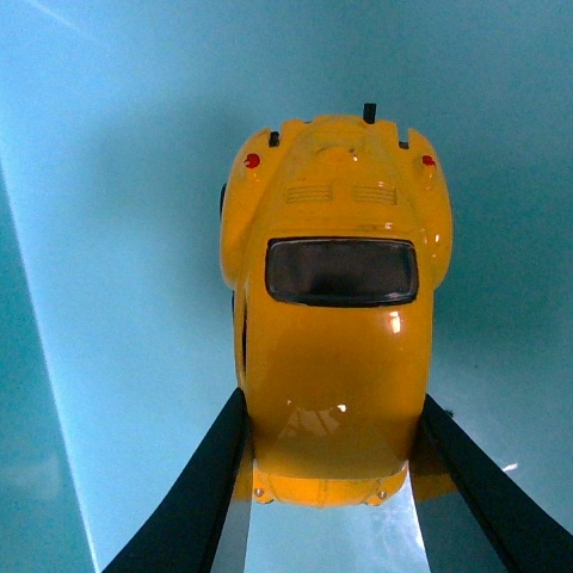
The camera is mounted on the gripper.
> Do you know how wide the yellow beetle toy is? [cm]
Maybe 3.6 cm.
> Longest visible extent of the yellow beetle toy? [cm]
About 7.6 cm, I think.
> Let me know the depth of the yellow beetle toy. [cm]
Roughly 8.1 cm from the viewpoint.
